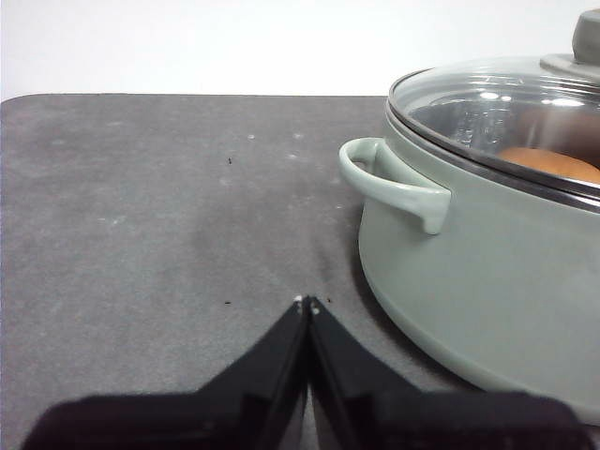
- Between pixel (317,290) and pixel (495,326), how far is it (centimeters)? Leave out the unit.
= 14.1
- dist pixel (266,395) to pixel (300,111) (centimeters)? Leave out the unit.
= 64.4
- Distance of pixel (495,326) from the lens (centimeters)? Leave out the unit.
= 20.7
